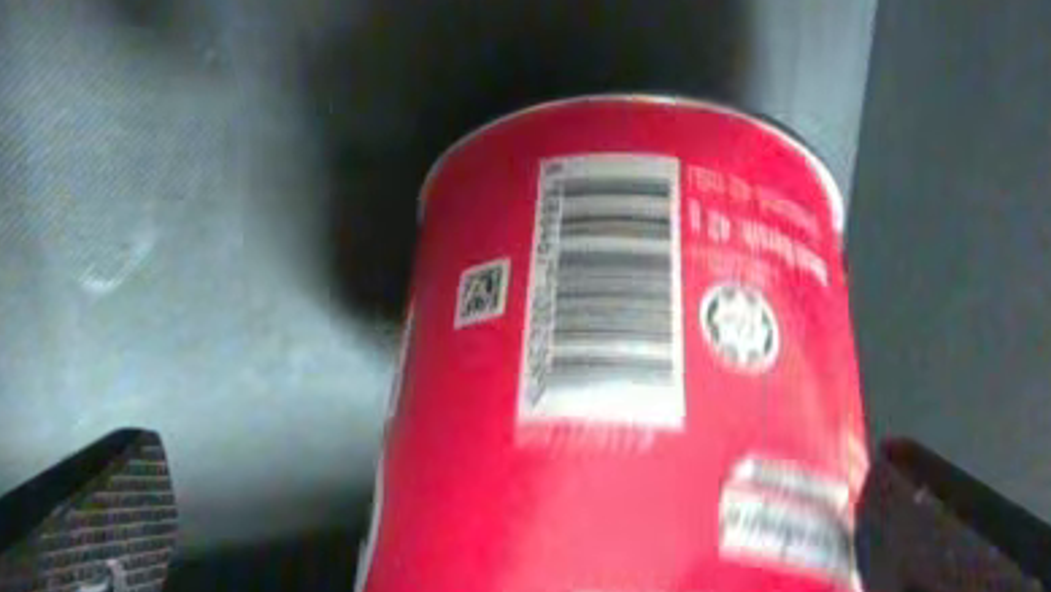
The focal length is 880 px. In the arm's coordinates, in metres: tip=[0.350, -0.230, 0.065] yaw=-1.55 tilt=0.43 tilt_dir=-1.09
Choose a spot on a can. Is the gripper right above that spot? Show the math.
Can: at (625, 463)
Going straight down, the gripper lands at: (501, 478)
Offset right in the picture ~ 0.011 m
Offset up in the picture ~ 0.003 m
Picture right, in the arm's axes = (cos(yaw), sin(yaw)) = (cos(-1.55), sin(-1.55)) = (0.021, -1.000)
Picture up, in the arm's axes = (-sin(yaw), cos(yaw)) = (1.000, 0.021)
Move = offset right * picture right + offset up * picture up = 0.011 * (0.021, -1.000) + 0.003 * (1.000, 0.021) = (0.003, -0.011) m
Goal = tip + move = (0.350, -0.230) + (0.003, -0.011) = (0.353, -0.241) m
Distance to move = sqrt(0.003**2 + (-0.011)**2) = 0.011 m
Lined up (within 0.02 m)? 0.011 < 0.02, so yes
